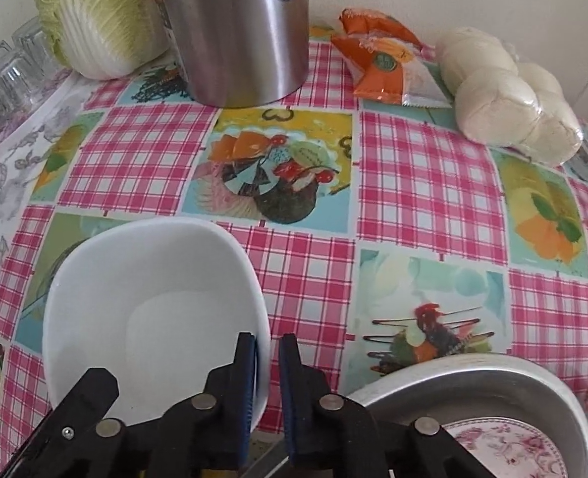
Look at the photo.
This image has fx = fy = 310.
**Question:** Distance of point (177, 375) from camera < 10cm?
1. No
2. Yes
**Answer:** 1. No

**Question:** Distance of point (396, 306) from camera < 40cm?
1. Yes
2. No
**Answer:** 1. Yes

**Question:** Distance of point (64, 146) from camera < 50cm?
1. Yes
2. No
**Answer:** 1. Yes

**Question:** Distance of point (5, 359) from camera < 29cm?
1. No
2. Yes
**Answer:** 2. Yes

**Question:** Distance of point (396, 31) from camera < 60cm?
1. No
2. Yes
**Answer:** 2. Yes

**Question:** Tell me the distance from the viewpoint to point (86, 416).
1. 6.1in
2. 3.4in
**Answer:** 2. 3.4in

